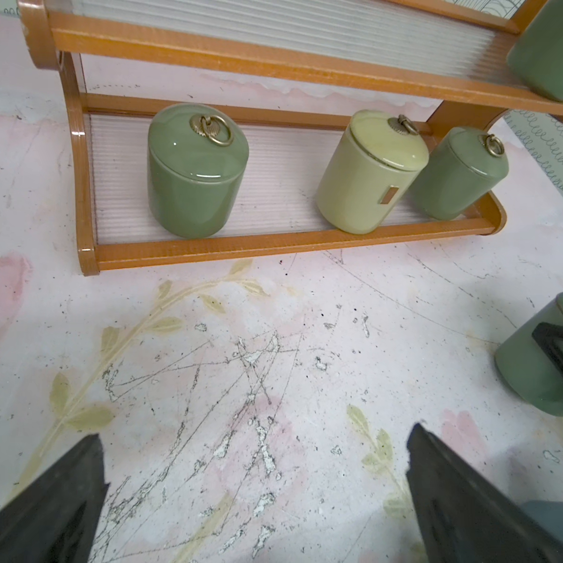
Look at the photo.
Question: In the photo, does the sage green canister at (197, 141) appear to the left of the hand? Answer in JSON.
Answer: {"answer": true}

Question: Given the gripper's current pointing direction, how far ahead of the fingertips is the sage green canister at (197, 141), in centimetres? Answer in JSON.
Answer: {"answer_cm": 17.2}

